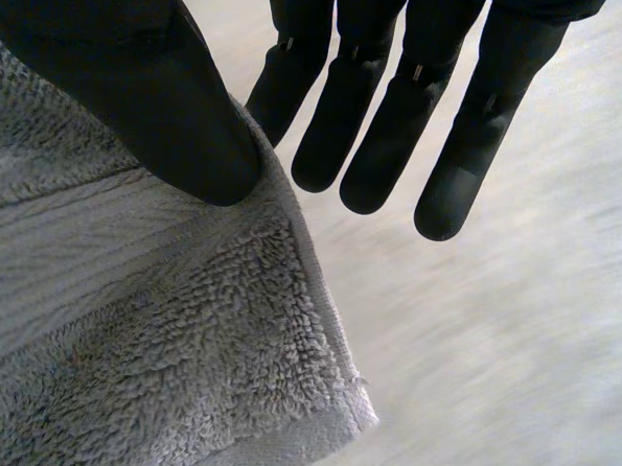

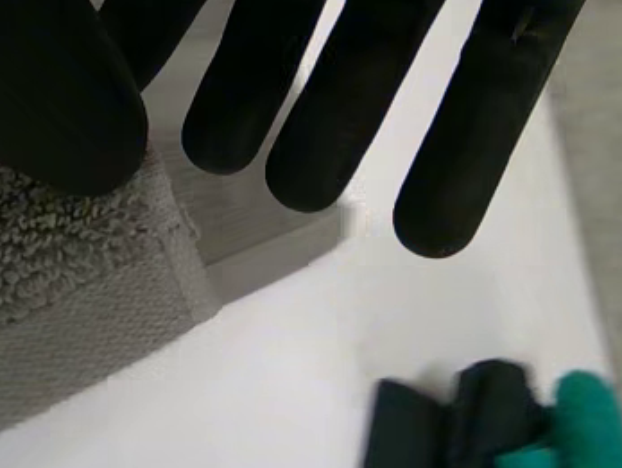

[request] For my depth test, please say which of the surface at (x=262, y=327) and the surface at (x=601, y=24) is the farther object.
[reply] surface at (x=601, y=24)
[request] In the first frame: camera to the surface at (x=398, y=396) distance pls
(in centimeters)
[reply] 50.2
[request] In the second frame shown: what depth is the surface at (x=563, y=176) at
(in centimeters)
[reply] 67.2
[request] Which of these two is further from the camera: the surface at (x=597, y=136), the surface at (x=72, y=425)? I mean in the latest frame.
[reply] surface at (x=597, y=136)
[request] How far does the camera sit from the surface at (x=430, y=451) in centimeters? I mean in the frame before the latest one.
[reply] 49.2
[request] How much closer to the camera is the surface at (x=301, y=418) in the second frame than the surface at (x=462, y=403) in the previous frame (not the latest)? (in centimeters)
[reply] 17.6
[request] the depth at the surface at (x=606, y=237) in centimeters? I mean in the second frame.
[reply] 66.3
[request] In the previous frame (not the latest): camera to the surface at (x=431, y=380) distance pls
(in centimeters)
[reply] 49.2
